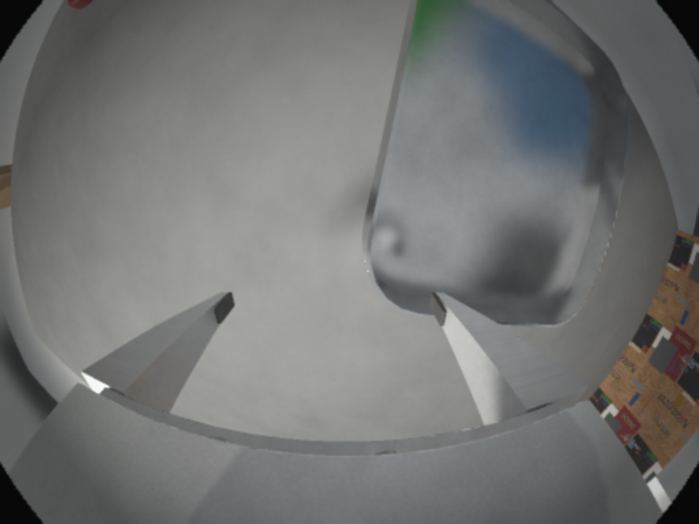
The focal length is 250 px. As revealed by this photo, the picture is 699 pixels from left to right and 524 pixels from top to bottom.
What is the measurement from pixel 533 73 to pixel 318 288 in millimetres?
226

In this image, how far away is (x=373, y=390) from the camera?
0.201 metres

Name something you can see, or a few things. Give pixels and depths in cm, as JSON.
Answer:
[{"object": "tray", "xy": [496, 163], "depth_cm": 13.5}]

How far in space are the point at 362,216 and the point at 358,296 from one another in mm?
54

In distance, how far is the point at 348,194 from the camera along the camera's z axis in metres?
0.143

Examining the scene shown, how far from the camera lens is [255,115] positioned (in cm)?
12.4

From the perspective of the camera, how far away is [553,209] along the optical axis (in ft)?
0.482

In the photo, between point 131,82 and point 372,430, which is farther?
point 372,430

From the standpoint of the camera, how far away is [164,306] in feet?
0.539

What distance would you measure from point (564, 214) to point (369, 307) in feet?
0.582

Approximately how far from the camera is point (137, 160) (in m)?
0.124

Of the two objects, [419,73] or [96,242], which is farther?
[96,242]

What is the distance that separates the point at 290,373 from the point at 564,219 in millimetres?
262

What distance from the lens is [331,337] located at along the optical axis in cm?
17.8

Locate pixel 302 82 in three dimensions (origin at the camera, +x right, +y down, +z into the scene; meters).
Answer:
(-0.027, -0.105, 0.118)

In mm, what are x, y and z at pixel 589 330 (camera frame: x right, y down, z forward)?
(302, 87, 204)

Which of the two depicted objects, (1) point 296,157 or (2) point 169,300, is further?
(2) point 169,300

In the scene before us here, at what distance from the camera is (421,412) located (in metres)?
0.218
